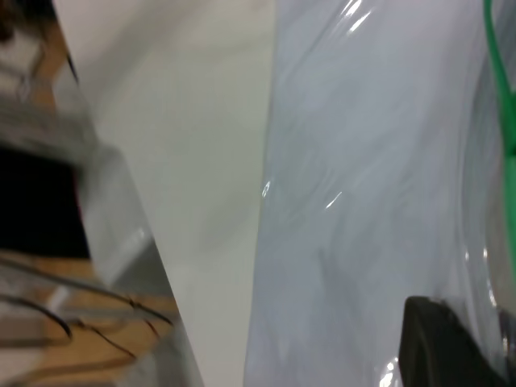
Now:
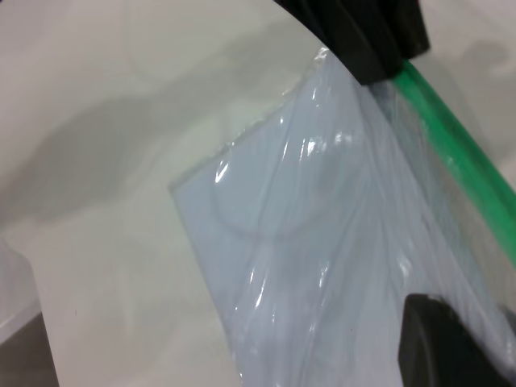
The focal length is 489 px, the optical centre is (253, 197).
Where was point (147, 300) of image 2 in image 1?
[233, 161]
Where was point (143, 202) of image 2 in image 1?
[220, 60]
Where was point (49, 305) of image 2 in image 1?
[144, 183]
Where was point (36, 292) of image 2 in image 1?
[132, 173]
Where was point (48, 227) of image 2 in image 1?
[135, 109]
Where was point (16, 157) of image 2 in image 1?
[100, 48]
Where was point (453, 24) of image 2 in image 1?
out of view
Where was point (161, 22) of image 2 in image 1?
out of view
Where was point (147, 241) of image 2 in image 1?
[227, 100]
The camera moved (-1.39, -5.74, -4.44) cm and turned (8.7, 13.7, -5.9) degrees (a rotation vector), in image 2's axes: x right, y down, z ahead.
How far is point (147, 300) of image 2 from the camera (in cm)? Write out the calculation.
Same point in image 1: (233, 161)
Lens distortion: small
Corrected for the turn = (233, 161) rotated by (-8.7, -13.7, 5.9) degrees = (112, 228)
Parallax in y = 228 - 300 = -72 px
Pixels from centre = 228 - 197 = 31 px
Depth = (focal length * move down - pixels from centre * move ahead) / parallax = (489 * (-5.74) - 31 * (-4.44)) / (-72) = (-2806.86 - (-137.64)) / (-72) = -2669.22 / (-72) = 37.1 cm
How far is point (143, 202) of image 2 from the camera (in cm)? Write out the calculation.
Same point in image 1: (220, 60)
Lens distortion: small
Corrected for the turn = (220, 60) rotated by (-8.7, -13.7, 5.9) degrees = (112, 125)
Parallax in y = 125 - 202 = -77 px
Pixels from centre = 125 - 197 = -72 px
Depth = (focal length * move down - pixels from centre * move ahead) / parallax = (489 * (-5.74) - (-72) * (-4.44)) / (-77) = (-2806.86 - 319.68) / (-77) = -3126.54 / (-77) = 40.6 cm
